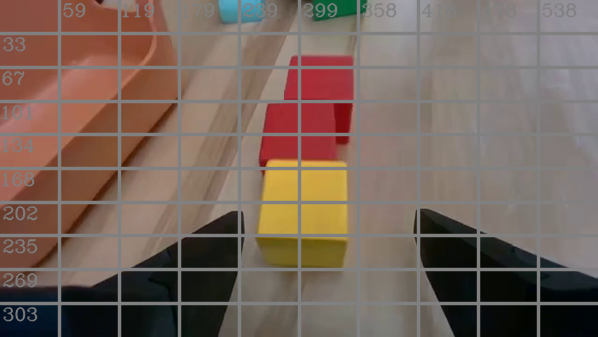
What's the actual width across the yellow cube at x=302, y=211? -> 2.8 centimeters.
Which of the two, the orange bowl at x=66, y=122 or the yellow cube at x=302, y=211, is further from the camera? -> The orange bowl.
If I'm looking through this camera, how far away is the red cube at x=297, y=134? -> 12.0 centimeters.
